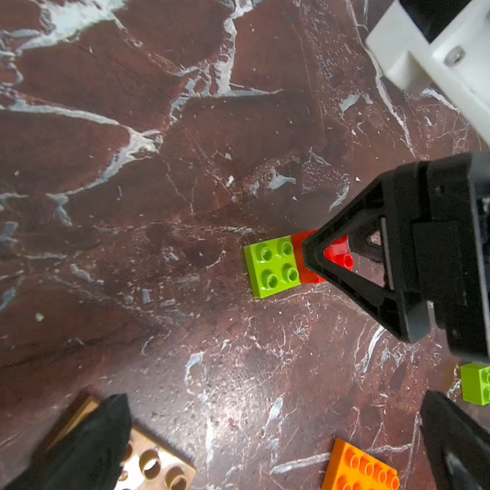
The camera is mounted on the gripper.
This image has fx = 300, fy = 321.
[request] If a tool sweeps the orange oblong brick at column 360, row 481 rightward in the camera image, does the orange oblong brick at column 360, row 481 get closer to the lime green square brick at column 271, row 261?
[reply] no
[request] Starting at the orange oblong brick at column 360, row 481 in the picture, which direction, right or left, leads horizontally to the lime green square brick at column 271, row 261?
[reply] left
